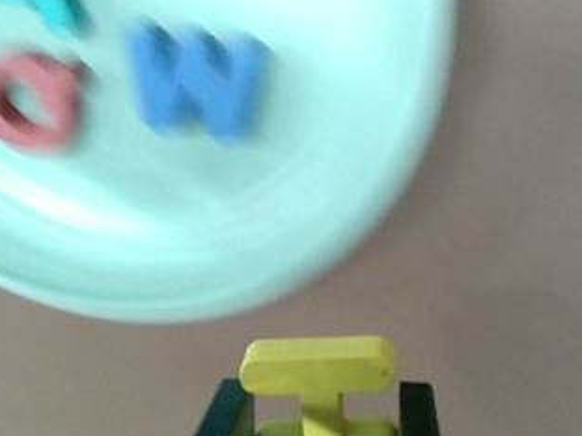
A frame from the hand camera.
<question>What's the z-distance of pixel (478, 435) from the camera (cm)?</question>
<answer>Around 26.2 cm</answer>
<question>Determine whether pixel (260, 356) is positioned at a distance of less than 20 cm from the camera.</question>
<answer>Yes</answer>
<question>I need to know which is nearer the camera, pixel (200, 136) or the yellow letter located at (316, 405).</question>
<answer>The yellow letter located at (316, 405)</answer>
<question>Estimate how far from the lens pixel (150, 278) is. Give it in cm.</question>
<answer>Around 23.8 cm</answer>
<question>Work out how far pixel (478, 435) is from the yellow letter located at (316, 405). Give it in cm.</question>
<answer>Around 13.4 cm</answer>
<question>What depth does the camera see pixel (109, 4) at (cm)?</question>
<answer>Around 21.4 cm</answer>
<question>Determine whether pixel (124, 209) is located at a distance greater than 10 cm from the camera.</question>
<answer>Yes</answer>
